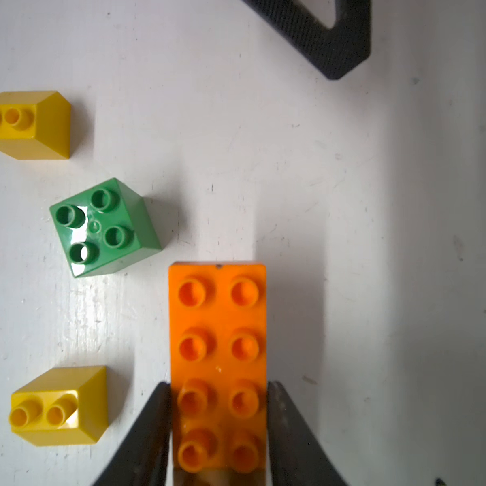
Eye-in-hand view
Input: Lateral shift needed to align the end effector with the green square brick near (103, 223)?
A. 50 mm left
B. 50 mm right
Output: A
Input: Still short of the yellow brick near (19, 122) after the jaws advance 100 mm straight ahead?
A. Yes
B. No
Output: B
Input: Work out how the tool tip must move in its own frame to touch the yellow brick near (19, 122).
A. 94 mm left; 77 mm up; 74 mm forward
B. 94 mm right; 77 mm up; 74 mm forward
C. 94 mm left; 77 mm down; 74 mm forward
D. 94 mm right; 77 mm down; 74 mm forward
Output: A
